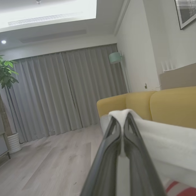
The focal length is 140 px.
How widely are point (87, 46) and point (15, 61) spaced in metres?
1.837

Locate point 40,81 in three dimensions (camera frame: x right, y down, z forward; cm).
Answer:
(-144.9, -41.5, 376.5)

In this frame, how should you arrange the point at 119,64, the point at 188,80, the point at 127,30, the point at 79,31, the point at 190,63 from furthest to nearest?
1. the point at 119,64
2. the point at 79,31
3. the point at 127,30
4. the point at 190,63
5. the point at 188,80

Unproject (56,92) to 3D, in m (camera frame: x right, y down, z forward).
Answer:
(-1.061, -0.141, 3.777)

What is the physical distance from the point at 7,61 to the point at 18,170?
7.220 feet

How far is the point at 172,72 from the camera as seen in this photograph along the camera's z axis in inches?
60.39

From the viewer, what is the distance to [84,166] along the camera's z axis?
160.5cm

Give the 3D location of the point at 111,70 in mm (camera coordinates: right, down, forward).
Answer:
(375, -785, 3869)

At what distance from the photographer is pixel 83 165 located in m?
1.634

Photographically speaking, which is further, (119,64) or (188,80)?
(119,64)

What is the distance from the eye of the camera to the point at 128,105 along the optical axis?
2686 millimetres

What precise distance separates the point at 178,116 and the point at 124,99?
6.111 feet

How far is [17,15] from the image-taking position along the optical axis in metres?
2.663

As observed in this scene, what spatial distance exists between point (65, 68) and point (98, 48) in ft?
3.421

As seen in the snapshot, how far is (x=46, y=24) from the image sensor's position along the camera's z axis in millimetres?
2928

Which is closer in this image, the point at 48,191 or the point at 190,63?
the point at 48,191

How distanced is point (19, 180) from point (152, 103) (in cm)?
183.6

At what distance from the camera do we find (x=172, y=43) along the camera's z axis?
5.992 ft

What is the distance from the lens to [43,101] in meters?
3.765

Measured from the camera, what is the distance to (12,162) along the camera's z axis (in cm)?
239.8

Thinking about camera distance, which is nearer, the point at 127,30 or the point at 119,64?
the point at 127,30

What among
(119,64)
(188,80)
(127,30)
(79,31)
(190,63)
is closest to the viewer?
(188,80)

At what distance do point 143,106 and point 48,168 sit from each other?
1.517m
